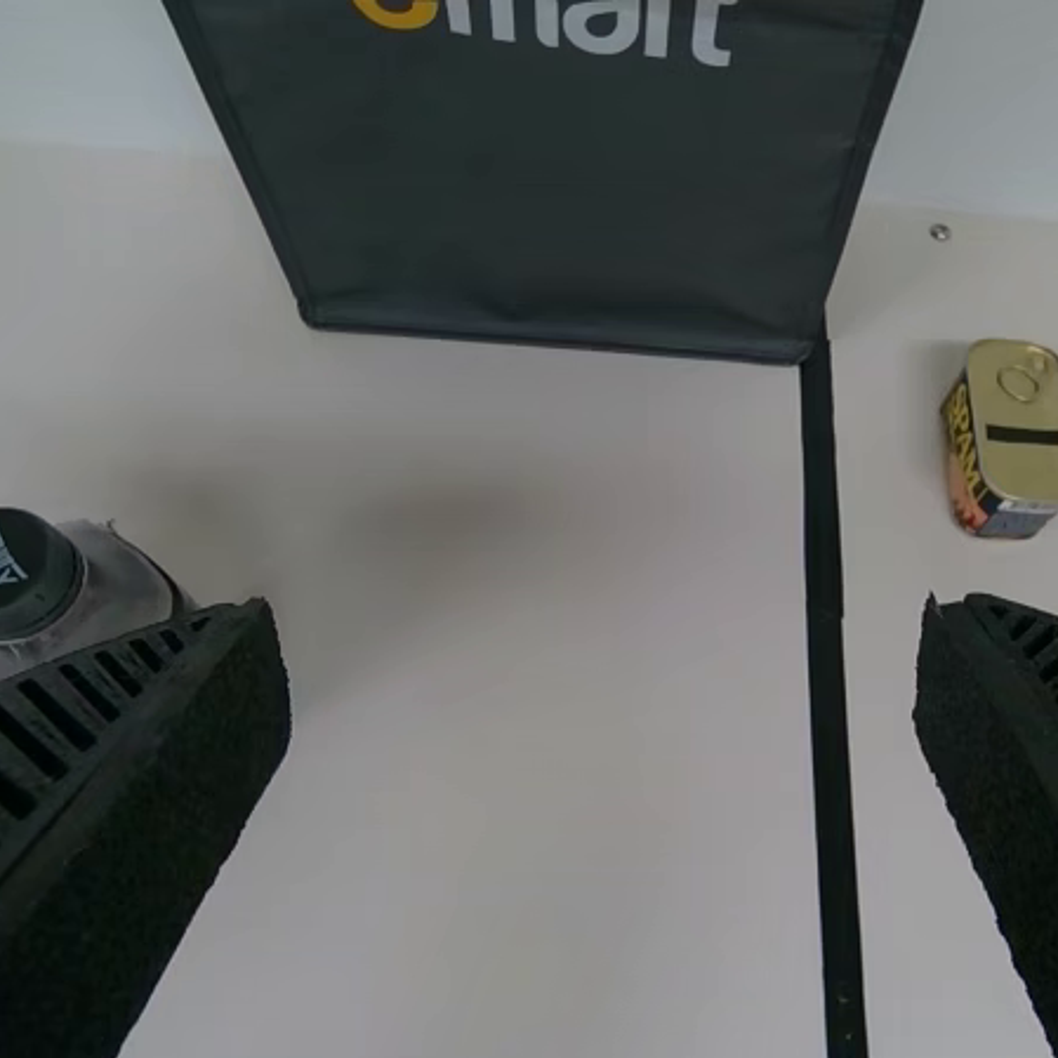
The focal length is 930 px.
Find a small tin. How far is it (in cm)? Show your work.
Location: (1009, 413)
Endpoints: (1003, 341), (1022, 538)
Size in the image = sqrt((1022 - 1003)^2 + (538 - 341)^2) = 198 px
Real size: about 10.7 cm
Depth = focal length * real size / size in the image = 930 * 10.7 / 198 = 50.3 cm
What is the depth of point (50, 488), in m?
0.47
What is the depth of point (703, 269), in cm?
47.9
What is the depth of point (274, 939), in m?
0.39
